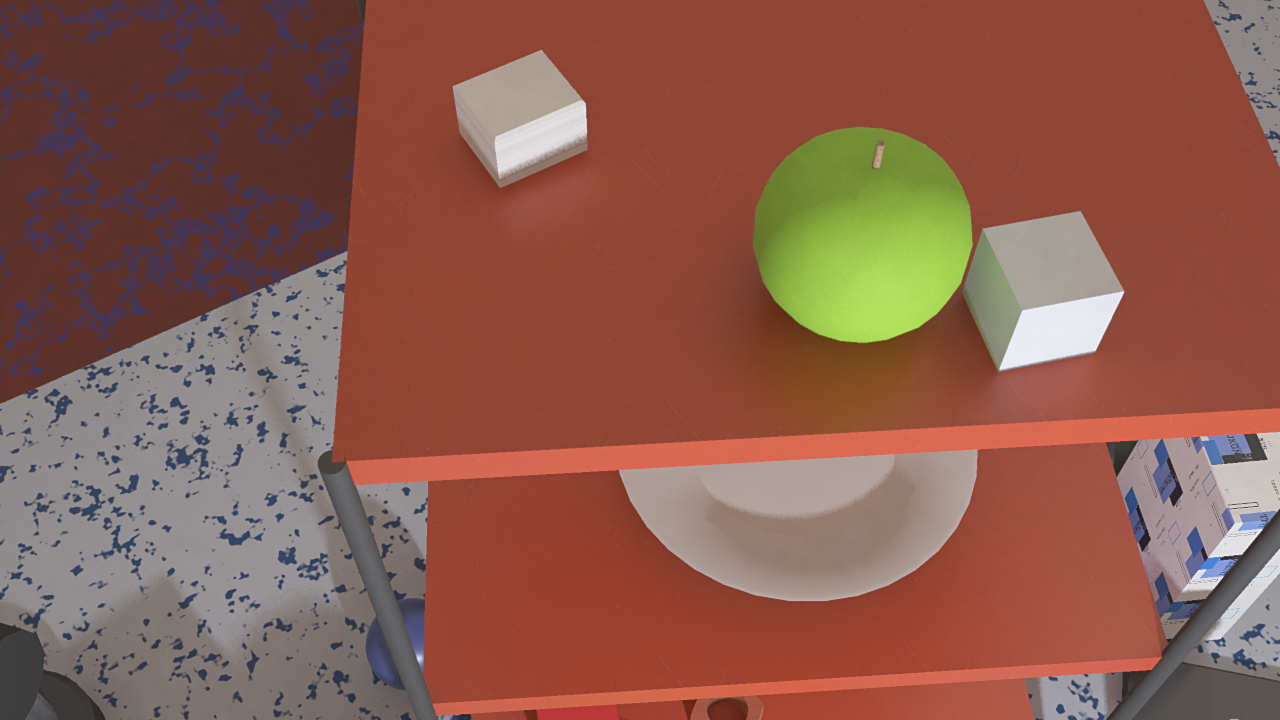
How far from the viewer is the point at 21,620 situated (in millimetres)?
872

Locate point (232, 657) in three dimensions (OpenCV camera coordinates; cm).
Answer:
(-26.1, 19.1, 85.8)

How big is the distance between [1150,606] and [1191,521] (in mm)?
164

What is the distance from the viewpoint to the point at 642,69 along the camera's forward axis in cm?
52.6

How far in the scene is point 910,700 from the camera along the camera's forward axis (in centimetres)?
82.6

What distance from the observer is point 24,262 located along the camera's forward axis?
1986mm

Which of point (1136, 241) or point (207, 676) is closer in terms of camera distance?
point (1136, 241)

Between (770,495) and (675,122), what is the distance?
0.728ft

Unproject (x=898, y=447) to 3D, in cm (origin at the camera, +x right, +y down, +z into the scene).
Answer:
(8.5, 2.9, 44.1)

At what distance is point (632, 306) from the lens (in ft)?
1.51

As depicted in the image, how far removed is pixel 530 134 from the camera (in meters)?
0.48

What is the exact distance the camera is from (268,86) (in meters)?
2.20

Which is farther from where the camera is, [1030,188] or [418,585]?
[418,585]

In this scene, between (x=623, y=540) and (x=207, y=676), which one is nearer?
(x=623, y=540)

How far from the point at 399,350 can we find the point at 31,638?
0.39 m

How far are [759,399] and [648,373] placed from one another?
0.04 metres

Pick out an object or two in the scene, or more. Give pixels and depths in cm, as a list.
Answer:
- block (521, 118): 47.5 cm

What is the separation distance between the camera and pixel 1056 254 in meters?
0.43
